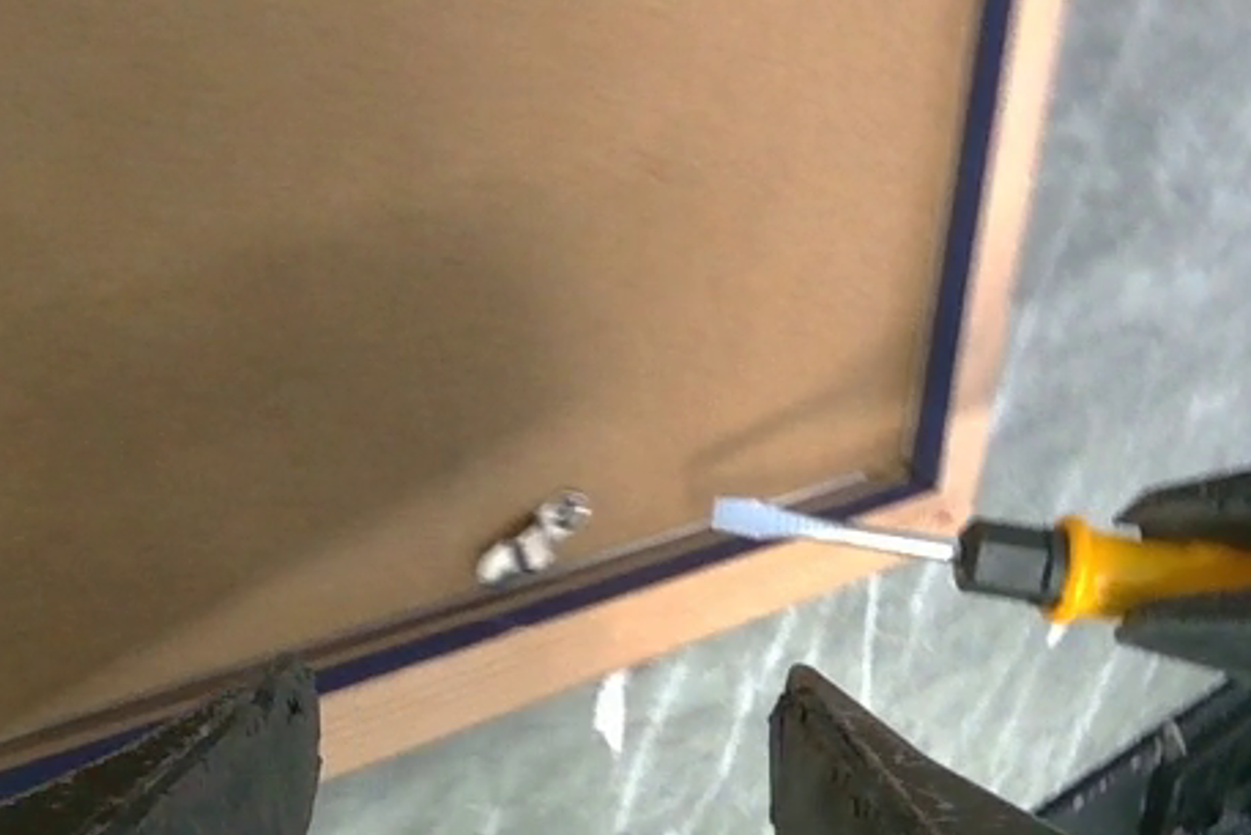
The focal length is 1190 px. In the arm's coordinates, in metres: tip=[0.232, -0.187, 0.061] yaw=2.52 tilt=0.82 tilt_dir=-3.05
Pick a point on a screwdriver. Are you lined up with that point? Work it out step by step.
Screwdriver: at (1082, 570)
Spot straight below the gripper: (370, 572)
Offset right in the image ≈ 0.099 m
Offset up in the image ≈ -0.004 m
Image right, in the arm's axes = (cos(yaw), sin(yaw)) = (cos(2.52), sin(2.52)) = (-0.813, 0.582)
Image up, in the arm's axes = (-sin(yaw), cos(yaw)) = (-0.582, -0.813)
Move = offset right * image right + offset up * image up = 0.099 * (-0.813, 0.582) + (-0.004) * (-0.582, -0.813) = (-0.078, 0.061) m
New position = tip + move = (0.232, -0.187) + (-0.078, 0.061) = (0.154, -0.126) m
Length of the move = sqrt((-0.078)^2 + 0.061^2) = 0.099 m
Lined up (within 0.02 m)? 0.099 >= 0.02, so no
